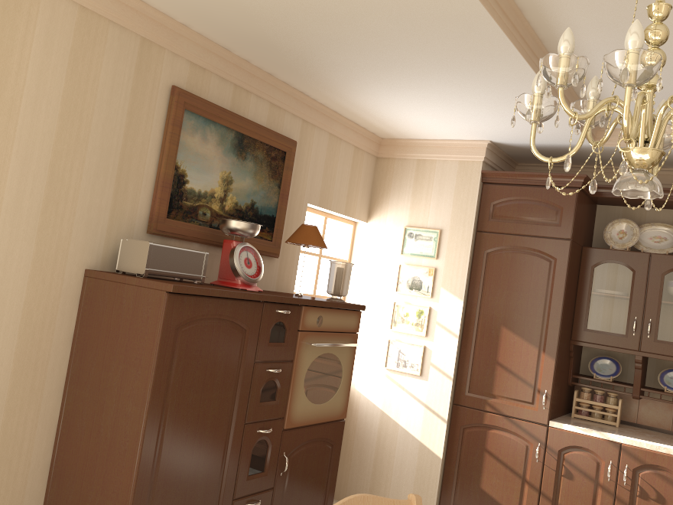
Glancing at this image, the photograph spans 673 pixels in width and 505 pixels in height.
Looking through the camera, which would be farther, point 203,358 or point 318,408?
point 318,408

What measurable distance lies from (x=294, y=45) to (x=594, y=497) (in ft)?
9.69

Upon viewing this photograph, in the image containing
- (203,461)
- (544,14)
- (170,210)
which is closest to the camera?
(544,14)

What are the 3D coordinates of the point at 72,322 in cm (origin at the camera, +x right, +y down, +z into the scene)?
(-108, 29, 279)

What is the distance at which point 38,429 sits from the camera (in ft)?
8.89

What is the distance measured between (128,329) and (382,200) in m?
2.47

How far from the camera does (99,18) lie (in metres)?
2.74

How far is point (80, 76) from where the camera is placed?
106 inches

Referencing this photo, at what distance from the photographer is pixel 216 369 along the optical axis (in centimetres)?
284

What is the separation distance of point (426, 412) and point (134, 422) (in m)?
2.29

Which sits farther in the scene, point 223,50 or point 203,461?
point 223,50

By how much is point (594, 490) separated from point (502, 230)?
160 centimetres

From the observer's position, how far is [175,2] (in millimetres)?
2815

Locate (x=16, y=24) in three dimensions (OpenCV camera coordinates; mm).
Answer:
(-1158, -826, 2445)

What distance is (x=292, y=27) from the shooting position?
9.48ft

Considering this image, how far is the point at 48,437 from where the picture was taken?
2751 millimetres

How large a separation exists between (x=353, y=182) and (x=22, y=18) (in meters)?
2.47

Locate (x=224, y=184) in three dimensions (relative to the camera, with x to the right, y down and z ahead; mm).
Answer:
(-569, -348, 3442)

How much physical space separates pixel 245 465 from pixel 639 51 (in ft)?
8.19

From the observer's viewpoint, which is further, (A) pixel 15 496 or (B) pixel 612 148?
(B) pixel 612 148

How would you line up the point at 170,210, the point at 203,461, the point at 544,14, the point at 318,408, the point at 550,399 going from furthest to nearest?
the point at 550,399 > the point at 318,408 > the point at 170,210 > the point at 203,461 > the point at 544,14

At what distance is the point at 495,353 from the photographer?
13.9ft

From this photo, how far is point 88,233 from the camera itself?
280 centimetres
